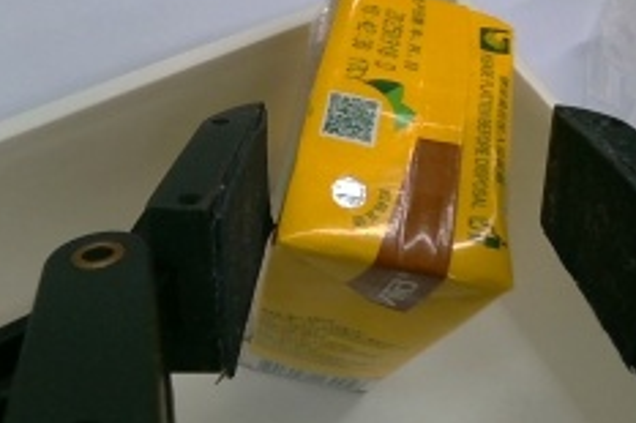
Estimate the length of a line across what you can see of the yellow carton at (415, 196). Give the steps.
Actual span ~ 3.7 cm
Opposite edges: (295, 169), (503, 216)
Span in the image = sqrt((503 - 295)**2 + (216 - 169)**2) = 213 px
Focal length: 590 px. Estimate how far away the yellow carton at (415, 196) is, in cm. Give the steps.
Distance = focal length * actual span / span in the image = 590 * 3.7 / 213 = 10.2 cm
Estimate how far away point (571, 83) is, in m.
0.273
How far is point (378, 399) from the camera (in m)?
0.189
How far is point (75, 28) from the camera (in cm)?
23.7
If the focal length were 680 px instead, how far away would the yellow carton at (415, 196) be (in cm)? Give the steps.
Distance = focal length * actual span / span in the image = 680 * 3.7 / 213 = 11.8 cm
